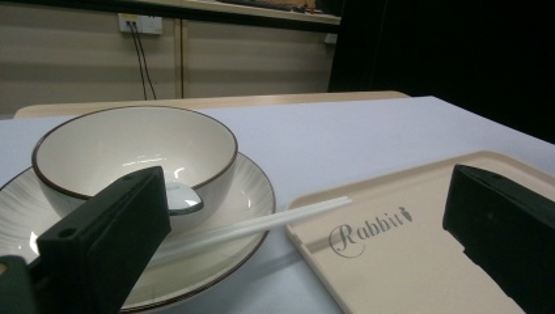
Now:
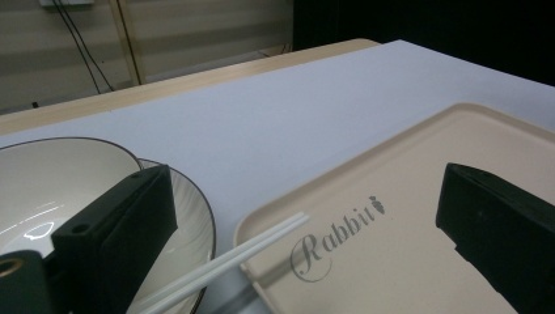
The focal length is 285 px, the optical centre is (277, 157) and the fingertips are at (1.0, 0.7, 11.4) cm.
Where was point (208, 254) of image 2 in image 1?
[269, 211]
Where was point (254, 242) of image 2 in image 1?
[306, 209]
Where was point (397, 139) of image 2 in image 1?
[425, 168]
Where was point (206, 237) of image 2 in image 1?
[267, 201]
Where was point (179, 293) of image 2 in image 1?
[243, 230]
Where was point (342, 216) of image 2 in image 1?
[374, 216]
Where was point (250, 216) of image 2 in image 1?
[298, 199]
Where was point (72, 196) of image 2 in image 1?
[169, 152]
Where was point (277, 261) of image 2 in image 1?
[317, 237]
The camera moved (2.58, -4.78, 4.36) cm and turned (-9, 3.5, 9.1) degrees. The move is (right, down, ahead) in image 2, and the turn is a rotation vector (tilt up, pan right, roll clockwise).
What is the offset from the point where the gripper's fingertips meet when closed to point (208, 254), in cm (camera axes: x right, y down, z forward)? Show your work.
Same point in image 1: (269, 211)
Lens distortion: small
Without the rotation = (269, 211) rotated by (9, -3.5, -9.1) degrees = (257, 168)
Parallax in y = 168 - 254 = -86 px
Pixels from centre = 168 - 157 = 11 px
Depth = (focal length · move down - pixels from centre · move ahead) / parallax = (285 · (-4.78) - 11 · 4.36) / (-86) = (-1362.3 - 47.96) / (-86) = -1410.26 / (-86) = 16.4 cm
Right of the camera = (x - centre x) · depth / focal length = (208 - 277) · 16.4 / 285 = -4.0 cm
Down from the camera = (y - centre y) · depth / focal length = (254 - 157) · 16.4 / 285 = 5.6 cm
From the fingertips = (right, down, depth) - fingertips = (-4.0, 5.6, 16.4) - (1.0, 0.7, 11.4) = (-5.0, 4.9, 5.0) cm
Would the fingertips close on that exact spot? no
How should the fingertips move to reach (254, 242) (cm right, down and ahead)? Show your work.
Same point in image 1: (306, 209)
Lens distortion: small
Without the rotation = (306, 209) rotated by (9, -3.5, -9.1) degrees = (292, 160)
Parallax in y = 160 - 242 = -82 px
Pixels from centre = 160 - 157 = 3 px
Depth = (focal length · move down - pixels from centre · move ahead) / parallax = (285 · (-4.78) - 3 · 4.36) / (-82) = (-1362.3 - 13.08) / (-82) = -1375.38 / (-82) = 16.8 cm
Right of the camera = (x - centre x) · depth / focal length = (254 - 277) · 16.8 / 285 = -1.4 cm
Down from the camera = (y - centre y) · depth / focal length = (242 - 157) · 16.8 / 285 = 5.0 cm
From the fingertips = (right, down, depth) - fingertips = (-1.4, 5.0, 16.8) - (1.0, 0.7, 11.4) = (-2.4, 4.3, 5.4) cm
Would the fingertips close on that exact spot? no
